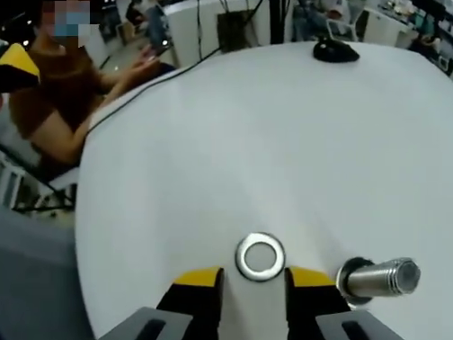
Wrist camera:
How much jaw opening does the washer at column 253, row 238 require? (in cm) ~4 centimeters.
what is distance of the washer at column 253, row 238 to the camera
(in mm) ~137 millimeters.
